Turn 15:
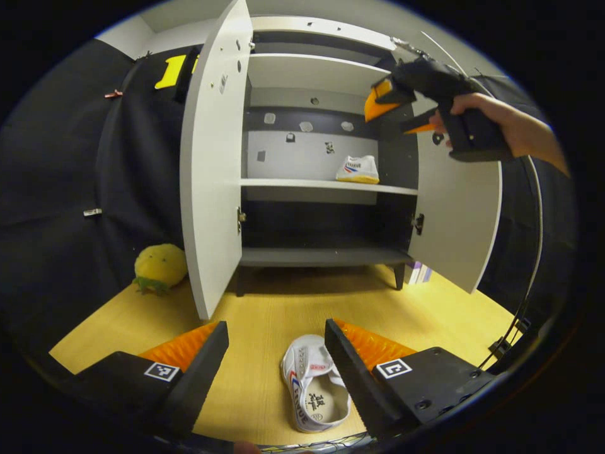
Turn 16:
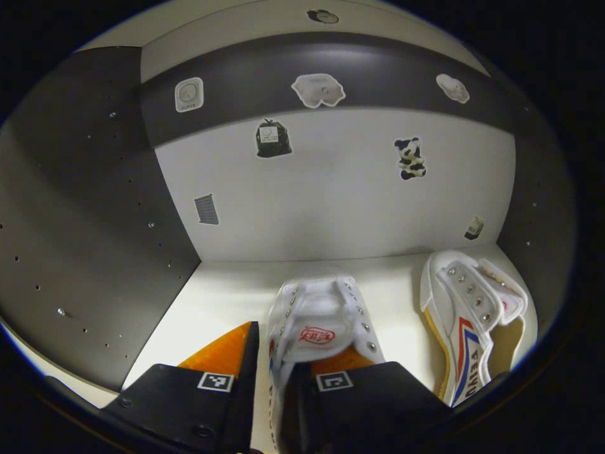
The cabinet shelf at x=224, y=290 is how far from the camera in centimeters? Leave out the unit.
23.2
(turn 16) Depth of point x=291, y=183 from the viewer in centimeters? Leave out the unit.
20.6
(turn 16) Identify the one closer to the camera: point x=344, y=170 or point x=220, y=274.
point x=344, y=170
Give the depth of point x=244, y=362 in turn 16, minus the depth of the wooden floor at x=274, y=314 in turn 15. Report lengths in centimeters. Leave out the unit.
-35.8
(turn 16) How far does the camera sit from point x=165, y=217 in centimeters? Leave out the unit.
21.0
